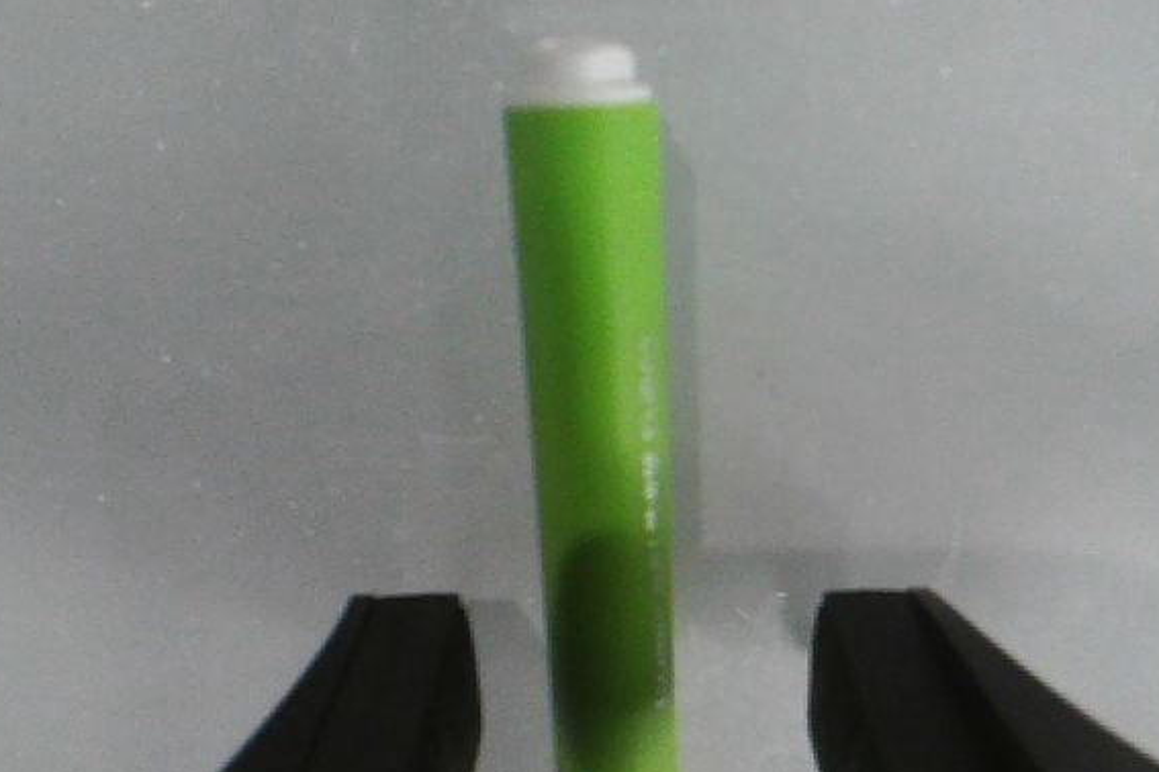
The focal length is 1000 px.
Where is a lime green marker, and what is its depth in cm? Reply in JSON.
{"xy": [581, 119], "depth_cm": 9.2}
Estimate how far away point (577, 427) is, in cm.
10.3
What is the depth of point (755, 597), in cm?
12.7
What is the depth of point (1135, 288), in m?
0.114
